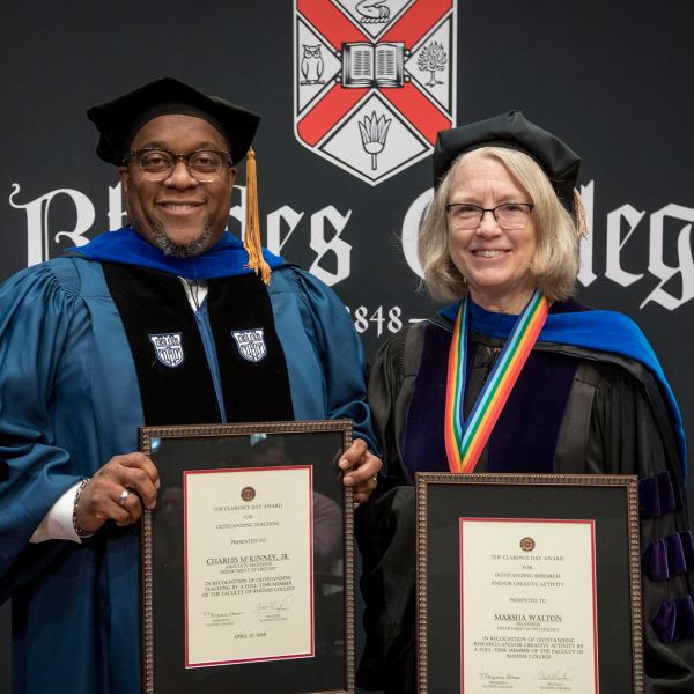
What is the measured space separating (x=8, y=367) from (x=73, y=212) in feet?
4.17

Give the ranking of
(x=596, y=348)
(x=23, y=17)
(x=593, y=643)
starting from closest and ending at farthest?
(x=593, y=643) < (x=596, y=348) < (x=23, y=17)

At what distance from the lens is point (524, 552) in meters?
1.85

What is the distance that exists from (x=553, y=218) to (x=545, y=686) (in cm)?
107

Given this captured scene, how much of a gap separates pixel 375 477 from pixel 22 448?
811 mm

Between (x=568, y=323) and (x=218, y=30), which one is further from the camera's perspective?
(x=218, y=30)

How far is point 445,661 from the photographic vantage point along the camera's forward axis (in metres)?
1.87

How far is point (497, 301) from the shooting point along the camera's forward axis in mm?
2328

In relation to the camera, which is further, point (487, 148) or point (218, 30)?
point (218, 30)

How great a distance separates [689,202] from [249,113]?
1737 millimetres

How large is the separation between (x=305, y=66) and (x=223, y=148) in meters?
1.00

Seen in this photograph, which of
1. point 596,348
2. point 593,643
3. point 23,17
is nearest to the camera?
point 593,643

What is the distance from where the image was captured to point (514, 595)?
1.85m

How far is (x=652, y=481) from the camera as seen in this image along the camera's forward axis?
2.06 metres

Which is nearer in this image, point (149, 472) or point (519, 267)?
point (149, 472)

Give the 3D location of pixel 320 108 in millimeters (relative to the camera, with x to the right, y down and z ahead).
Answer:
(-93, -855, 3307)

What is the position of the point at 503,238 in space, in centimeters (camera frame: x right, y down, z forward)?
(38, -26, 223)

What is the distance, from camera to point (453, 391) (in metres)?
2.25

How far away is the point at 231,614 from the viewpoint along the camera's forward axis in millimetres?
1917

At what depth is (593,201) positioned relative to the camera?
3332 mm

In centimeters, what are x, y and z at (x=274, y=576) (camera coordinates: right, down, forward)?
(-15, 48, 194)

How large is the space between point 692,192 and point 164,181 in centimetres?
197

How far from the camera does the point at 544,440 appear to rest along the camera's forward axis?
84.2 inches
